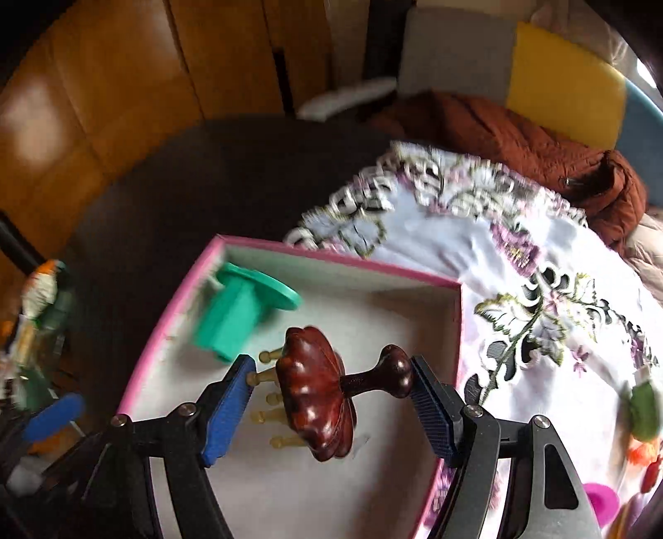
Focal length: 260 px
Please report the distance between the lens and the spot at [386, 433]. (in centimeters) Approximately 12.7 centimeters
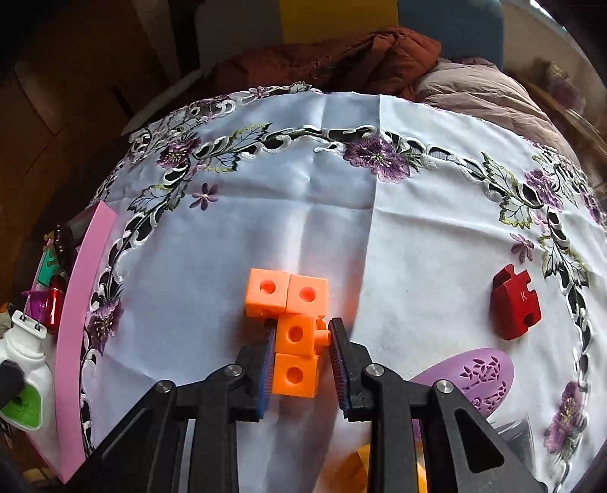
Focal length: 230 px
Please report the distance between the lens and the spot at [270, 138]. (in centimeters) Approximately 20.3 centimeters
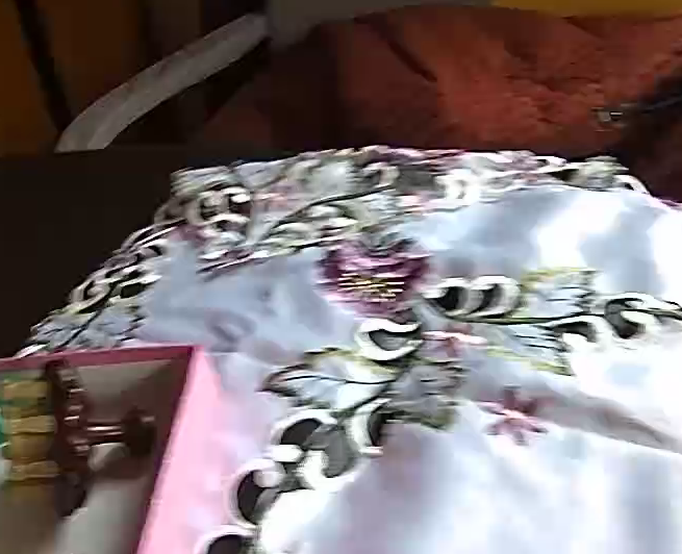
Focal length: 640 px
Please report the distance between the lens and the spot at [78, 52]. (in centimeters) Approximately 123.1 centimeters
